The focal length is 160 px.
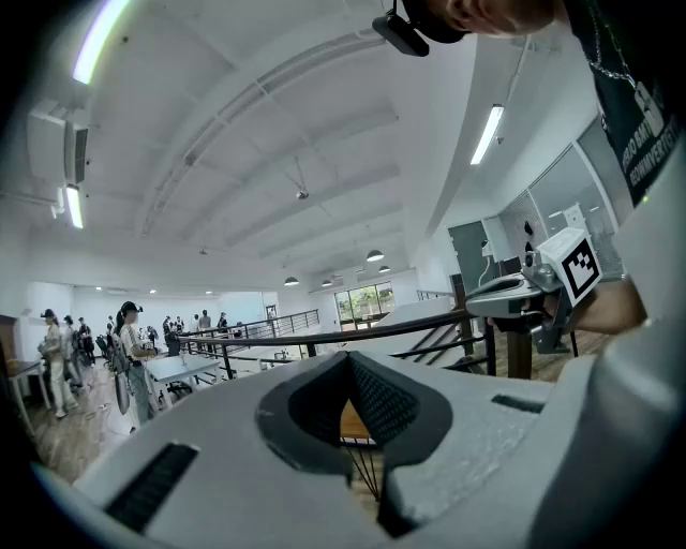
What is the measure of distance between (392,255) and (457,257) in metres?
3.15

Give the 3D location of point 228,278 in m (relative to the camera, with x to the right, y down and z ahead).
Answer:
(-3.893, 0.172, 4.728)

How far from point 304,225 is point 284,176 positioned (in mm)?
2083

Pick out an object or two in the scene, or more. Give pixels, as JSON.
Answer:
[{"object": "ceiling", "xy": [267, 128]}]

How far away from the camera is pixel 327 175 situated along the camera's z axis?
3079 millimetres

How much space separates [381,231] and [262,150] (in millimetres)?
4649

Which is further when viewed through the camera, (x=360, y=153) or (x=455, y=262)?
(x=455, y=262)

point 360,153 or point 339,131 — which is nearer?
point 339,131

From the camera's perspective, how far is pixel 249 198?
3142mm

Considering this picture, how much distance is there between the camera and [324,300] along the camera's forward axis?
711.7cm

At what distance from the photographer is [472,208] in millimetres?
3215

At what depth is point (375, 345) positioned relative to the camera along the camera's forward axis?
8.386ft

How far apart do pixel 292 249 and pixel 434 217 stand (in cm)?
489.8

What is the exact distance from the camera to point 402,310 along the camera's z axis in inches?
101.33

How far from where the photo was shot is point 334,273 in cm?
674.8

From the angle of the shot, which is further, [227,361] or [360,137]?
[360,137]

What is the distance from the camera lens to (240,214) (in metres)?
3.55

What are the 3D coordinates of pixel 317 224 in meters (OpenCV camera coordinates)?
(-0.886, -1.532, 4.966)
